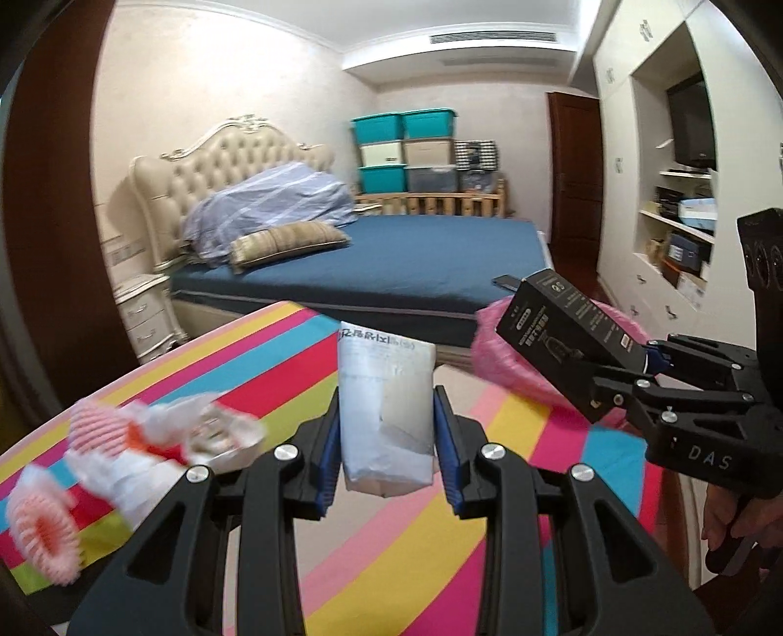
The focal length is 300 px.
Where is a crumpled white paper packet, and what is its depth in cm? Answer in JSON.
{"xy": [387, 401], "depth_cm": 9.9}
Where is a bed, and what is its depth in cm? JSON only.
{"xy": [392, 259], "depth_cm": 116.5}
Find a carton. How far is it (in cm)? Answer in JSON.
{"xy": [563, 332], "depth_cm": 13.8}
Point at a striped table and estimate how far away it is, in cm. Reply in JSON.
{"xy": [294, 352], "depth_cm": 36.6}
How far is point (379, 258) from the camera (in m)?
1.210
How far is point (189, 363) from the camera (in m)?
0.350
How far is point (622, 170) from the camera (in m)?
1.572
